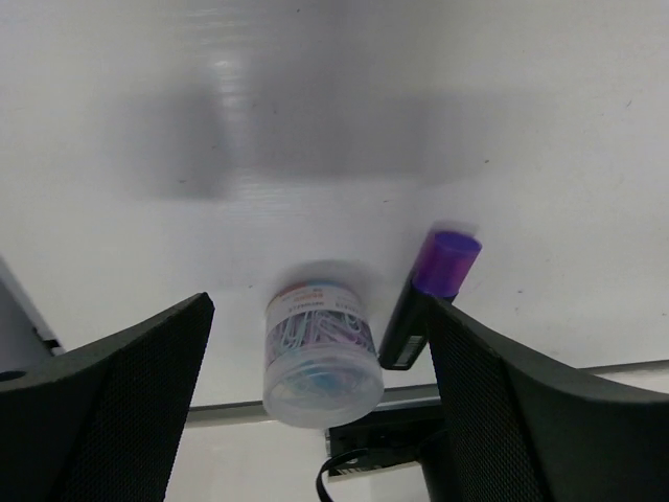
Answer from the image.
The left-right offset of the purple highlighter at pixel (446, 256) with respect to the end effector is 0.061 m right.
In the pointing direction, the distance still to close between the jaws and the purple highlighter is 0.046 m.
